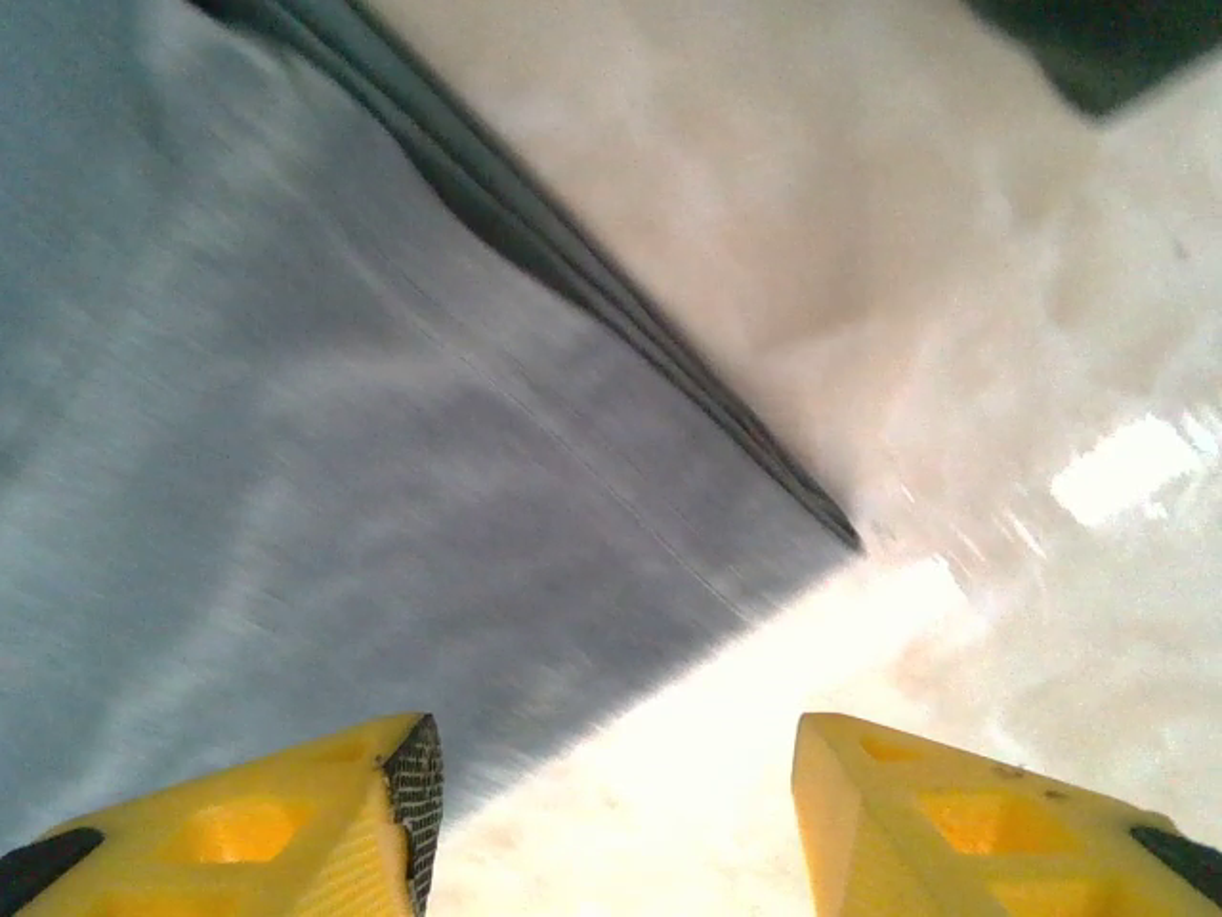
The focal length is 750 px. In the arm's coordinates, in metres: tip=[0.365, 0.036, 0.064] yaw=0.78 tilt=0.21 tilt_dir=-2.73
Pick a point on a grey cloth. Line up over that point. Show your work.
Grey cloth: pixel (333, 478)
Where the gripper would land: (671, 546)
Gap right in the picture ≈ -0.068 m
Gap up in the picture ≈ 0.010 m
Picture right, in the arm's axes = (cos(yaw), sin(yaw)) = (cos(0.78), sin(0.78)) = (0.711, 0.703)
Picture up, in the arm's axes = (-sin(yaw), cos(yaw)) = (-0.703, 0.711)
Move = gap right × picture right + gap up × picture up = -0.068 × (0.711, 0.703) + 0.010 × (-0.703, 0.711) = (-0.055, -0.041) m
Goal = tip + move = (0.365, 0.036) + (-0.055, -0.041) = (0.310, -0.005) m
Length of the move = √((-0.055)² + (-0.041)²) = 0.069 m
Lined up before moving (within 0.02 m)? 0.069 ≥ 0.02, so no
